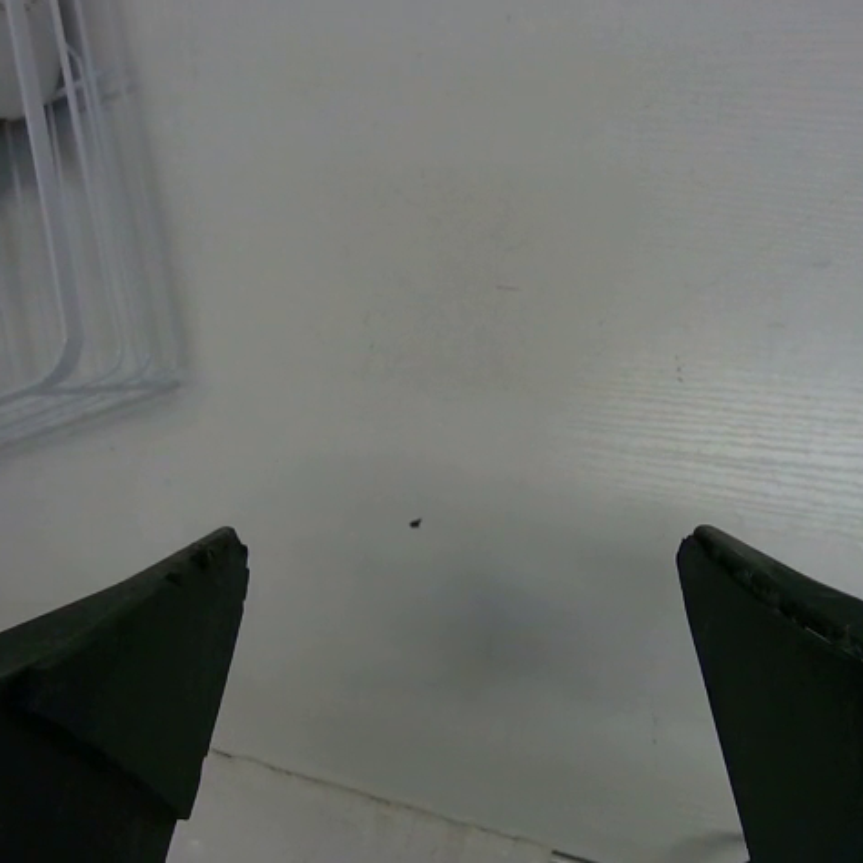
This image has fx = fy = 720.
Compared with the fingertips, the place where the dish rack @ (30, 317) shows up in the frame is higher.
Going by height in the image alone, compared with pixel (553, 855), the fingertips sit higher.
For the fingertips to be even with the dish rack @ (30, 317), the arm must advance 0.268 m.
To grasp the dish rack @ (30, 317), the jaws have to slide left.
